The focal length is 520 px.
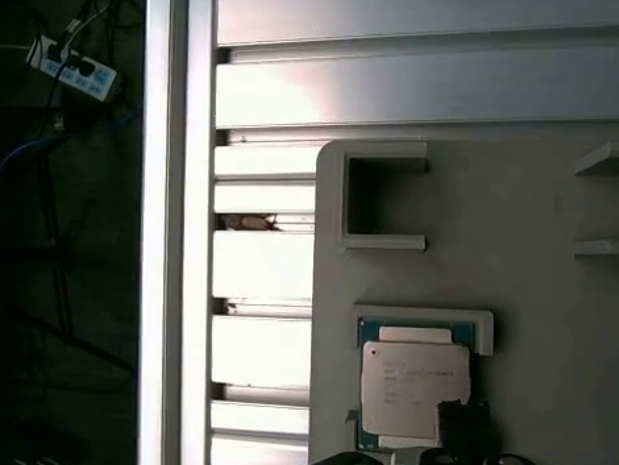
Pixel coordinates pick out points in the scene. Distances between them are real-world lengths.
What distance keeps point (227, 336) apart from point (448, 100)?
14.8 centimetres

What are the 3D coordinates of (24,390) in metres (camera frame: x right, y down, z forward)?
(-0.669, 0.371, 1.228)

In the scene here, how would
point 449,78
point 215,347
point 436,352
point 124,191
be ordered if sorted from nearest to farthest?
point 436,352 < point 449,78 < point 215,347 < point 124,191

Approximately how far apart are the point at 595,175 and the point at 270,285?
14.6 centimetres

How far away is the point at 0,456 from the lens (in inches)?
48.69

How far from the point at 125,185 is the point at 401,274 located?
1.086 meters

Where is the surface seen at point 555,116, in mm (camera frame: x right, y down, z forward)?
(103, -49, 216)

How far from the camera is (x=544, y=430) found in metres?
0.210

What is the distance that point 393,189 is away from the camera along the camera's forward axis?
22.5 centimetres

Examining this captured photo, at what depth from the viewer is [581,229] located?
0.682 ft

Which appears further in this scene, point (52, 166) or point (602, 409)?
point (52, 166)

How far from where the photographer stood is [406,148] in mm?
191

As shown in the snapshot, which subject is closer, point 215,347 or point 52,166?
point 215,347

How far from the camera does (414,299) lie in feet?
0.728

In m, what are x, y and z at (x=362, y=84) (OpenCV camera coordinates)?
(0.024, -0.066, 0.234)

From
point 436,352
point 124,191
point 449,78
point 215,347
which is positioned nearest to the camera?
point 436,352

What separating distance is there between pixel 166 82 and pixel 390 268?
0.139 meters

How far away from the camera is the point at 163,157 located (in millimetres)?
252

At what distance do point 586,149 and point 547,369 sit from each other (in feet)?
0.298

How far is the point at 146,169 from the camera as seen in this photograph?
0.837 feet

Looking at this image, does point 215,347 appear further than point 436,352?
Yes

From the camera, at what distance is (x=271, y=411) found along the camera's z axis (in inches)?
9.51

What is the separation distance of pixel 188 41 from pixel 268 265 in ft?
0.379
